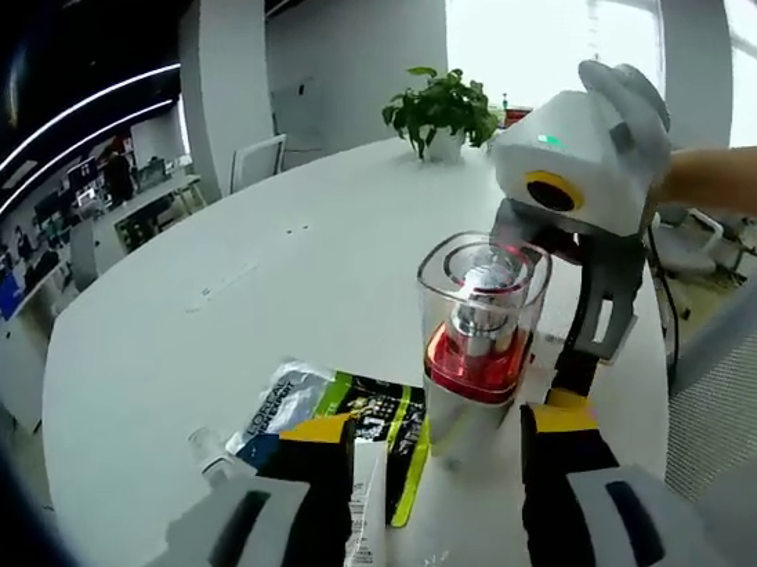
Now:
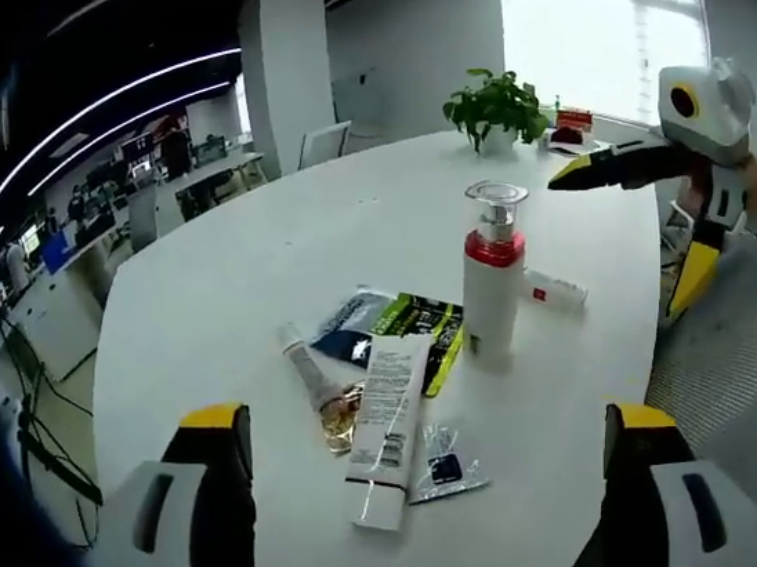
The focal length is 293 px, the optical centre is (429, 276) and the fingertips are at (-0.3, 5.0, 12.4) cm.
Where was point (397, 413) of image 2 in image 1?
out of view
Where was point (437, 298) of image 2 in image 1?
[387, 380]
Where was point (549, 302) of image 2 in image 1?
[539, 366]
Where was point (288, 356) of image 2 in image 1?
[207, 479]
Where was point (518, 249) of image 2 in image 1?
[513, 376]
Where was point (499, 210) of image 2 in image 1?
[489, 315]
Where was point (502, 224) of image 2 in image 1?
[489, 333]
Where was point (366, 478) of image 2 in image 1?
out of view
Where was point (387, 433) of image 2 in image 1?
out of view
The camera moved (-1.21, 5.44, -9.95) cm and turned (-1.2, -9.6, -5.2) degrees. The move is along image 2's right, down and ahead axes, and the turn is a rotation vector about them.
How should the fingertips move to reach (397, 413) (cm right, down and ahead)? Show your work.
Match in image 1: out of view, so can't triangulate
Estimated depth ≈ 20.4 cm
Right of the camera ≈ -2.5 cm
Down from the camera ≈ 10.4 cm
From the fingertips = (right, down, depth) − fingertips = (-2.5, 10.4, 20.4) − (-0.3, 5.0, 12.4) = (-2.2, 5.4, 8.0) cm
Between the fingers? no
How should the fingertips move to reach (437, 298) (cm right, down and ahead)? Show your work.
Match in image 1: (387, 380)
Lens distortion: small
Corrected for the turn = (387, 380) rotated by (1.2, 9.6, 5.2) degrees = (428, 370)
Shift in y = 370 − 298 = 72 px
Pixels from centre = 370 − 276 = 94 px
Depth = (focal length × move down − pixels from centre × move ahead) / shift = (293 × 5.44 − 94 × (-9.95)) / 72 = (1593.92 − (-935.3)) / 72 = 2529.22 / 72 = 35.1 cm
Right of the camera = (x − centre x) × depth / focal length = (437 − 429) × 35.1 / 293 = 1.0 cm
Down from the camera = (y − centre y) × depth / focal length = (298 − 276) × 35.1 / 293 = 2.6 cm
From the fingertips = (right, down, depth) − fingertips = (1.0, 2.6, 35.1) − (-0.3, 5.0, 12.4) = (1.3, -2.4, 22.7) cm
Between the fingers? no
